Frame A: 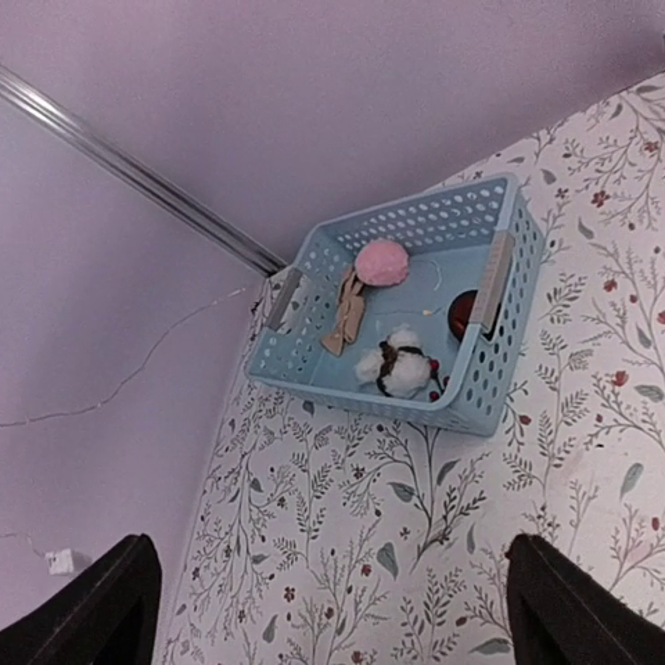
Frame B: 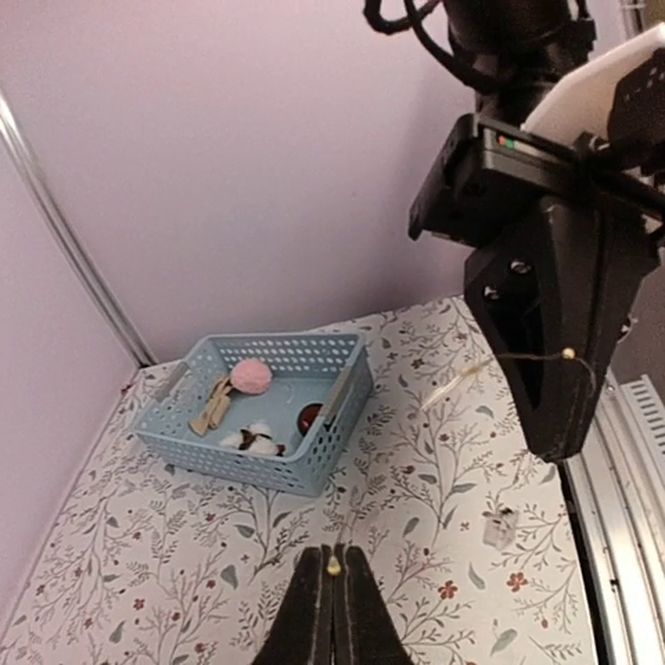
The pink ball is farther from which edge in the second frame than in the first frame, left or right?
right

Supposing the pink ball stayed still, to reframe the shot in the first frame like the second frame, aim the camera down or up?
up

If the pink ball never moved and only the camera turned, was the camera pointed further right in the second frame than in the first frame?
yes

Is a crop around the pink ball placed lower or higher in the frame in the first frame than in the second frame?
higher

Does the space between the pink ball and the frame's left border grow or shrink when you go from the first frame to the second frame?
shrink

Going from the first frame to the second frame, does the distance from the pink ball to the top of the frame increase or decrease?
increase

